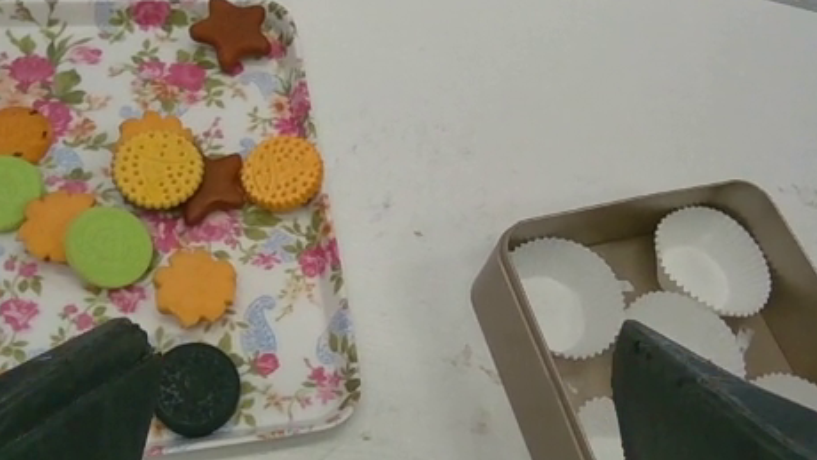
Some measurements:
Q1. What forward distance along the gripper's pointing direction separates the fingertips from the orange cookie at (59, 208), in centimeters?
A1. I'd say 19.1 cm.

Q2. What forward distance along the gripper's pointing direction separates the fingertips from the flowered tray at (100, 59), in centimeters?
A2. I'd say 31.2 cm.

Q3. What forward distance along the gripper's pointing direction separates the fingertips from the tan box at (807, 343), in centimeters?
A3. I'd say 16.5 cm.

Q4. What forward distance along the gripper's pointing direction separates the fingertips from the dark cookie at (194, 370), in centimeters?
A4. I'd say 11.2 cm.

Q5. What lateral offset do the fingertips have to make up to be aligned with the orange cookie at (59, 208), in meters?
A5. Close to 0.180 m left.

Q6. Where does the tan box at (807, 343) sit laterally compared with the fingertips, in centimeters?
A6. 24.5 cm right, roughly.

